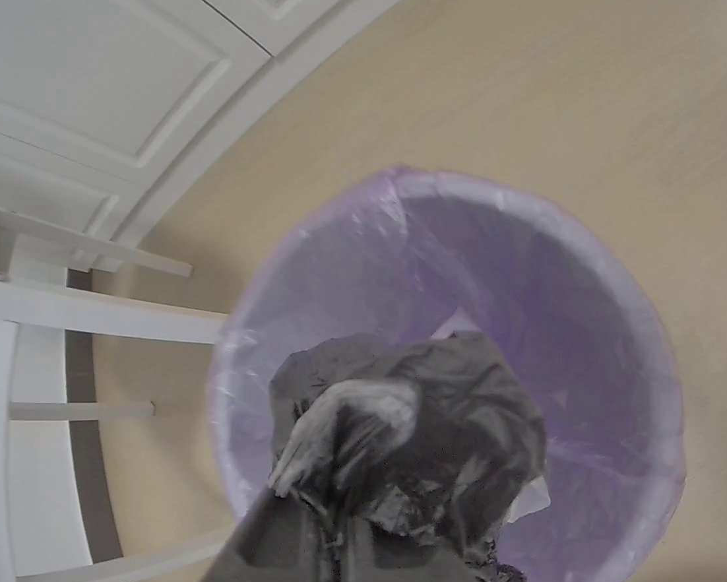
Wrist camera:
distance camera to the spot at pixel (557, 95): 34.2cm
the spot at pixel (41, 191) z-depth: 51.2cm
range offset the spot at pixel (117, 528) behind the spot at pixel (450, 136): 30.2cm
